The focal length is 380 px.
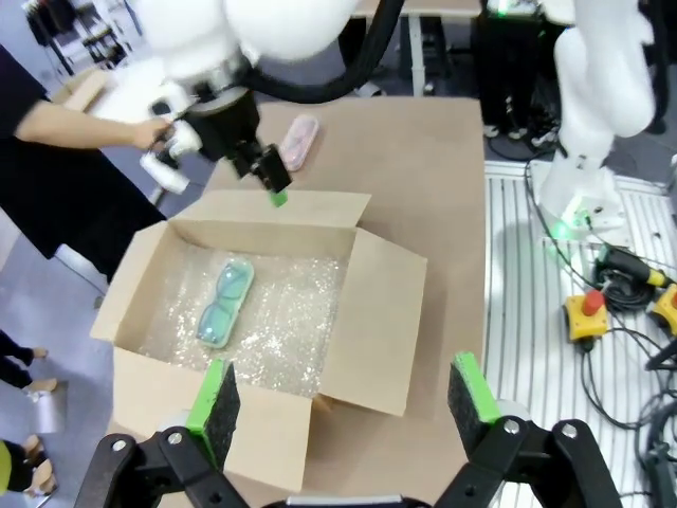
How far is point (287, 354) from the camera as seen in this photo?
57.2cm

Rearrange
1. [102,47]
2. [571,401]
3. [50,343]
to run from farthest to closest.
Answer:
1. [102,47]
2. [50,343]
3. [571,401]

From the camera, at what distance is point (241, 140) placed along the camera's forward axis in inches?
16.47

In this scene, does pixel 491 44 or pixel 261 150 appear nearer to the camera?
pixel 261 150

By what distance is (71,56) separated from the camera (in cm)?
238.2

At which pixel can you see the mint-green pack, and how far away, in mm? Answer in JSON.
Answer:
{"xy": [224, 303], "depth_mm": 617}

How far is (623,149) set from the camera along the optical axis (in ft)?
5.79

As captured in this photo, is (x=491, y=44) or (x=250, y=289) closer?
(x=250, y=289)

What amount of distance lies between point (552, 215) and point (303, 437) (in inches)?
27.32

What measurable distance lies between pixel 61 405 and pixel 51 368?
27.0 cm

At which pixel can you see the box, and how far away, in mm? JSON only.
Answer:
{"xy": [381, 319], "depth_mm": 498}

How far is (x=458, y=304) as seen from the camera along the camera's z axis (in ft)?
1.88

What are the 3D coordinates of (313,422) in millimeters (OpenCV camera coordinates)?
(-35, 236, 522)

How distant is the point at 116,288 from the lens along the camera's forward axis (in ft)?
2.06

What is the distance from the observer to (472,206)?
665 mm

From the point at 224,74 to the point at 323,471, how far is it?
0.51 metres

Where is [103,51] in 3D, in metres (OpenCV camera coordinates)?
(-1.715, -1.521, 2.131)

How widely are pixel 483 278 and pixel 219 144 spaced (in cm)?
44.0

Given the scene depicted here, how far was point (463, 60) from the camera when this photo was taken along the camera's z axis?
2.45 meters
